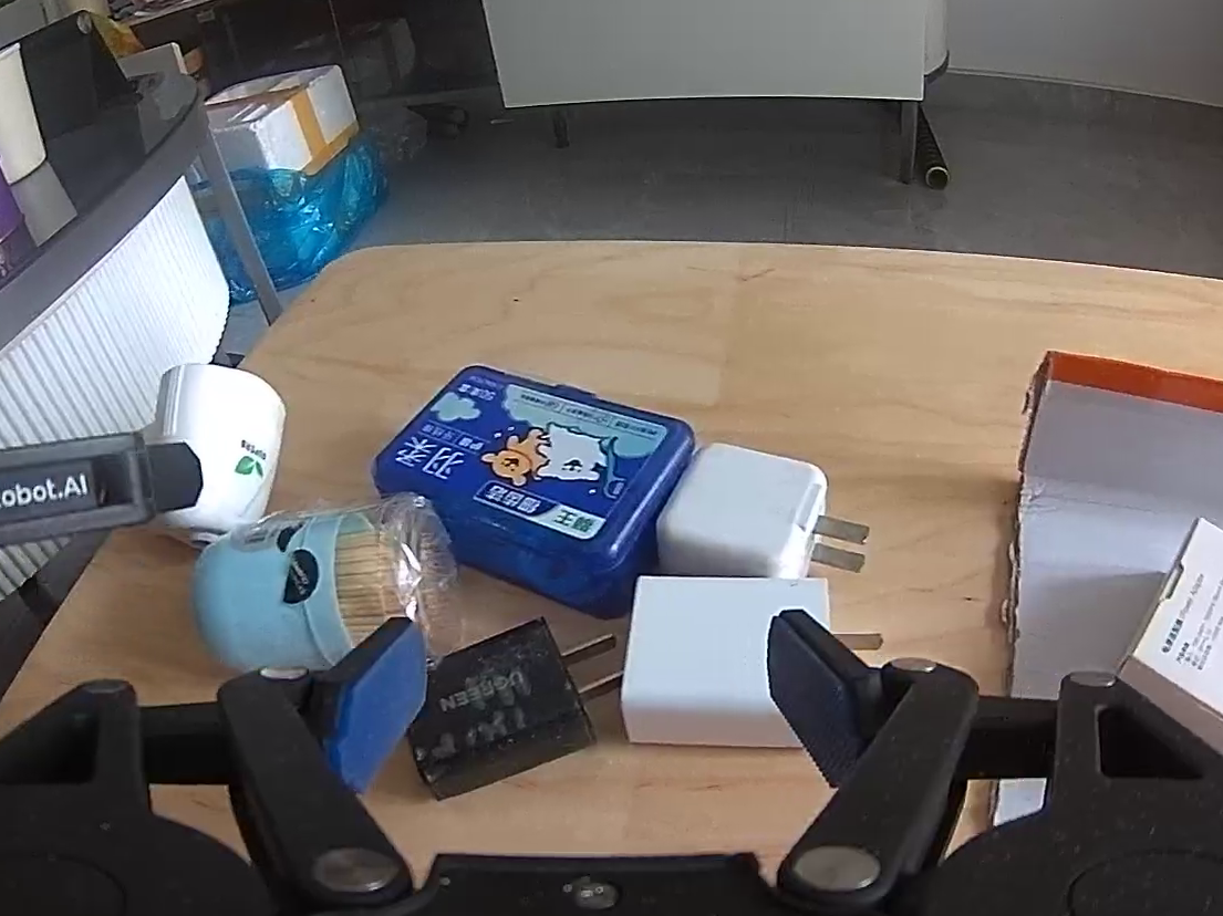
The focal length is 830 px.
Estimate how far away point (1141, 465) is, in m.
0.211
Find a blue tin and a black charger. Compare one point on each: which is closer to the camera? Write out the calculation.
Blue tin: at (536, 488), depth ≈ 22.5 cm
Black charger: at (497, 704), depth ≈ 18.8 cm
Compare the depths: 18.8 < 22.5
Closer to the camera: black charger
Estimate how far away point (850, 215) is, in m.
1.091
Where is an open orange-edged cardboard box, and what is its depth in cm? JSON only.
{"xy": [1144, 499], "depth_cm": 21.5}
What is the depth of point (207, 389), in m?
0.247
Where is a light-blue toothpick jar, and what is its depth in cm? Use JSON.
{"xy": [320, 582], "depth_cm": 19.5}
